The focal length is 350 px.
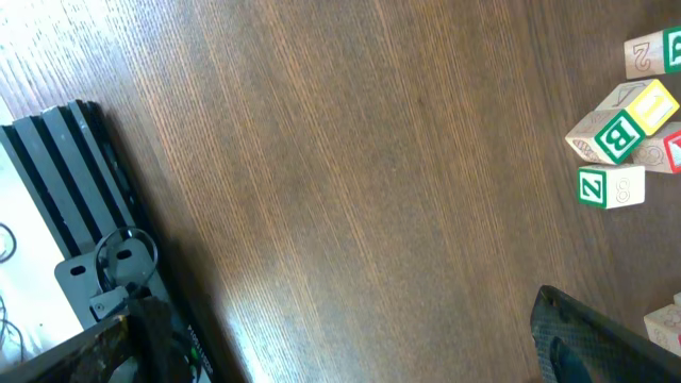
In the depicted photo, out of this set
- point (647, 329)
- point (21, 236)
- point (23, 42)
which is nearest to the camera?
point (23, 42)

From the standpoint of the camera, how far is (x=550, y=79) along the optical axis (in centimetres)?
27.2

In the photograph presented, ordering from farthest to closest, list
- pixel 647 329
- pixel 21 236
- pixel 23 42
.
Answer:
1. pixel 647 329
2. pixel 21 236
3. pixel 23 42

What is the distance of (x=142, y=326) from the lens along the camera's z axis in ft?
0.250

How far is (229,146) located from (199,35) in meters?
0.082

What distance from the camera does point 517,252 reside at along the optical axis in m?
0.296

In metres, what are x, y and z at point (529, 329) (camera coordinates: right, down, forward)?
(0.048, 0.035, 0.088)

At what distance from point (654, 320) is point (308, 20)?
39.3cm

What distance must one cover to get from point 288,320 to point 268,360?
4.1 cm

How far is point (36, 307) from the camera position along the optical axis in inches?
10.75

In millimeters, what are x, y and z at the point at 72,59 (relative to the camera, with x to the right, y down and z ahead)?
(-193, -96, 246)

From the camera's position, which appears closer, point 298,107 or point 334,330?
point 298,107

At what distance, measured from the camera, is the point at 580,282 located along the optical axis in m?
0.305

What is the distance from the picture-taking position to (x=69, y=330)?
0.913 ft

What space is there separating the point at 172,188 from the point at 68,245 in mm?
79

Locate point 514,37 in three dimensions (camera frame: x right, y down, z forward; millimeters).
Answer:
(134, -119, 265)

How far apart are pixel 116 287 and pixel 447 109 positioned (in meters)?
0.289

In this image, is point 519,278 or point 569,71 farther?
point 519,278

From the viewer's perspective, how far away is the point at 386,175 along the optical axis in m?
0.277

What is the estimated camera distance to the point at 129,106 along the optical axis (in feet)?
0.834

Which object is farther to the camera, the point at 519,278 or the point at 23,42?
the point at 519,278

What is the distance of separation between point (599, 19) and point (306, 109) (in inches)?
9.39

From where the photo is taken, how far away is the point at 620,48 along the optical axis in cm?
27.2
